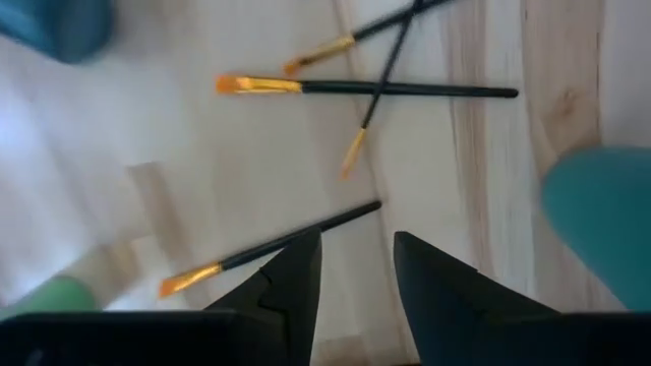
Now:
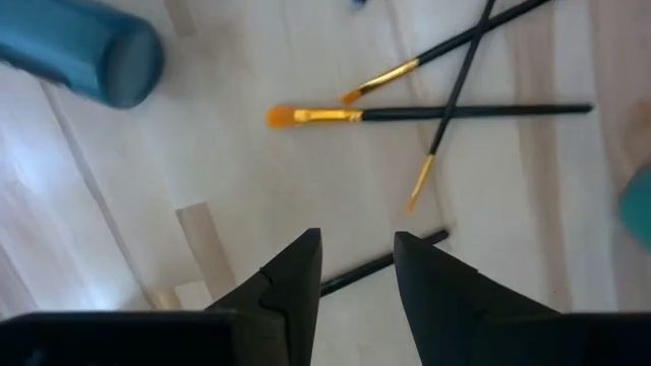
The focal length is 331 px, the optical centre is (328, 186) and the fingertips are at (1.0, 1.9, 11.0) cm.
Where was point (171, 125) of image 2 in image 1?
[122, 84]
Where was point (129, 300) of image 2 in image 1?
[88, 254]
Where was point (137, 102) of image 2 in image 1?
[85, 57]
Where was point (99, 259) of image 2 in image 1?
[60, 218]
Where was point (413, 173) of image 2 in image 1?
[345, 143]
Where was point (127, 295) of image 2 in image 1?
[86, 249]
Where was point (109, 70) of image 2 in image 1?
[57, 26]
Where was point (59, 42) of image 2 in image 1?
out of view
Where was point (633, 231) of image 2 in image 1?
[552, 215]
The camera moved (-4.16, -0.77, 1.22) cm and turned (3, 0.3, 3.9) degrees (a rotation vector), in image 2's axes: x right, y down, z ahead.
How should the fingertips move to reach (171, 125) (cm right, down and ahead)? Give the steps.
Same point in image 1: (122, 84)
Lens distortion: small
Without the rotation = (122, 84) rotated by (-3, -0.3, -3.9) degrees = (117, 116)
Parallax in x = 117 - 171 = -54 px
Pixels from centre = 117 - 328 = -211 px
Depth = (focal length * move right - pixels from centre * move ahead) / parallax = (331 * (-4.16) - (-211) * 1.22) / (-54) = (-1376.96 - (-257.42)) / (-54) = -1119.54 / (-54) = 20.7 cm
Right of the camera = (x - centre x) * depth / focal length = (171 - 328) * 20.7 / 331 = -9.8 cm
Down from the camera = (y - centre y) * depth / focal length = (125 - 186) * 20.7 / 331 = -3.8 cm
From the fingertips = (right, down, depth) - fingertips = (-9.8, -3.8, 20.7) - (1.0, 1.9, 11.0) = (-10.8, -5.7, 9.7) cm
Between the fingers? no
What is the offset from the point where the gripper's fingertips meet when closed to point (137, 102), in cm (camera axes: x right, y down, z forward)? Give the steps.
Same point in image 1: (85, 57)
Lens distortion: small
Without the rotation = (85, 57) rotated by (-3, -0.3, -3.9) degrees = (79, 93)
Parallax in x = 79 - 137 = -58 px
Pixels from centre = 79 - 328 = -249 px
Depth = (focal length * move right - pixels from centre * move ahead) / parallax = (331 * (-4.16) - (-249) * 1.22) / (-58) = (-1376.96 - (-303.78)) / (-58) = -1073.18 / (-58) = 18.5 cm
Right of the camera ≈ -10.8 cm
Down from the camera ≈ -4.8 cm
From the fingertips = (right, down, depth) - fingertips = (-10.8, -4.8, 18.5) - (1.0, 1.9, 11.0) = (-11.8, -6.7, 7.5) cm
Between the fingers? no
